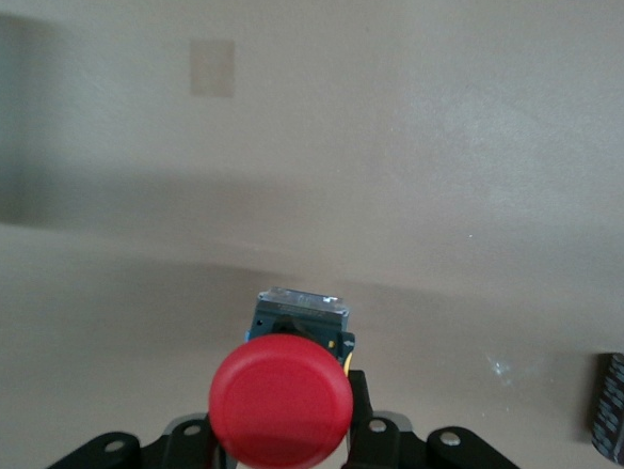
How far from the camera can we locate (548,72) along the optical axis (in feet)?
0.737

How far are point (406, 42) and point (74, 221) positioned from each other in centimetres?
20.9

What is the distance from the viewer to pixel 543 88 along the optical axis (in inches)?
8.89

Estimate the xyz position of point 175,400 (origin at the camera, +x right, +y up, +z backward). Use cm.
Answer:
(-8.4, -10.1, -25.3)

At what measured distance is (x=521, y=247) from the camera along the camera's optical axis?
0.789 feet

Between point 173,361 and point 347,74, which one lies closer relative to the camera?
point 347,74

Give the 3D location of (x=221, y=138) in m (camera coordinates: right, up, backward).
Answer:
(-0.050, 0.053, -0.229)

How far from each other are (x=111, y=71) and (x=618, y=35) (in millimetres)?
276

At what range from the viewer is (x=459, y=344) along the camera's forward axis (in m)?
0.250

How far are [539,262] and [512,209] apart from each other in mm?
37

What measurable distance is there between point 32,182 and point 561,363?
1.087 feet

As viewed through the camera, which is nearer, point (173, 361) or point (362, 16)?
point (362, 16)

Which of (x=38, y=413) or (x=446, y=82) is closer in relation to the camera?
(x=446, y=82)

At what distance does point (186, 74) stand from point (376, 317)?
17.4 cm

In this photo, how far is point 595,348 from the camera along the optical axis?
25.1cm

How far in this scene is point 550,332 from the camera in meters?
0.249

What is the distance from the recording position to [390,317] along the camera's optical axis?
24.6 centimetres

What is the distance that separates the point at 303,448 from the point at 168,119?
0.184m

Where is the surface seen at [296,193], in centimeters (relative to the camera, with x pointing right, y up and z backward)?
(-0.9, 2.3, -23.4)

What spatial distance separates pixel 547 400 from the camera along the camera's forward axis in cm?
25.7

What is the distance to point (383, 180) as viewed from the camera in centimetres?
23.3
